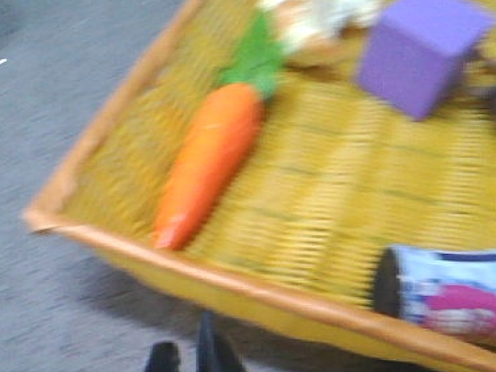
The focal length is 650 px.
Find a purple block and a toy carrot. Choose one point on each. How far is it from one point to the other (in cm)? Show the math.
Purple block: pixel (424, 37), depth ~ 42.3 cm
Toy carrot: pixel (225, 129), depth ~ 39.4 cm
Difference in the image plane ~ 14.5 cm
Depth difference = 42.3 - 39.4 = 2.9 cm
Total distance = sqrt(difference in the image plane**2 + depth difference**2) = sqrt(14.5**2 + 2.9**2) = 14.8 cm
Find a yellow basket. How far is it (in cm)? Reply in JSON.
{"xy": [345, 180], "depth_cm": 41.3}
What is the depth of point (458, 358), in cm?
26.0
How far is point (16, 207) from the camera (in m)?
0.395
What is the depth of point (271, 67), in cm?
43.7
